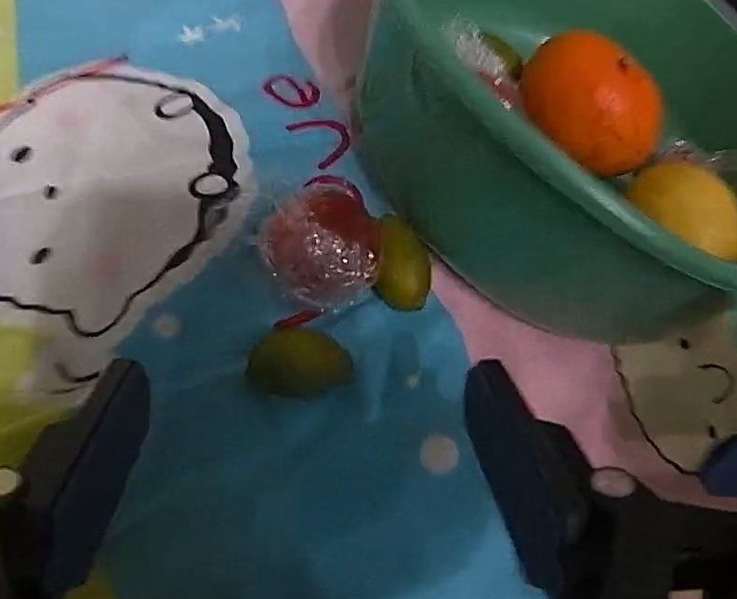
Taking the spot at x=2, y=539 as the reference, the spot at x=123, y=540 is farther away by 62 millimetres.
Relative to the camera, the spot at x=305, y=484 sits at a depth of 146 millimetres.
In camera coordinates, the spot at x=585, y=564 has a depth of 75 millimetres.
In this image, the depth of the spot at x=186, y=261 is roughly 163 millimetres.
